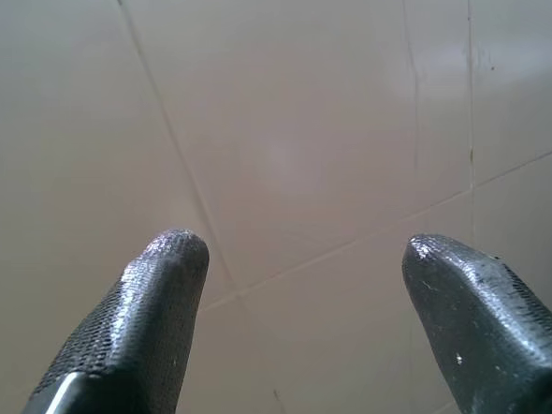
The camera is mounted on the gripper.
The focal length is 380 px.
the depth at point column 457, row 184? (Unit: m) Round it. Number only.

0.28

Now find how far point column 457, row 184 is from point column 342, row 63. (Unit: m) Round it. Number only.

0.13

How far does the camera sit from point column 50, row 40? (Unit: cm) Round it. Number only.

16

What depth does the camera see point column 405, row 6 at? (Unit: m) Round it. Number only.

0.21

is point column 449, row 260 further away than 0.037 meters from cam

yes

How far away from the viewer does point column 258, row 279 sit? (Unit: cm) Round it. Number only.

25

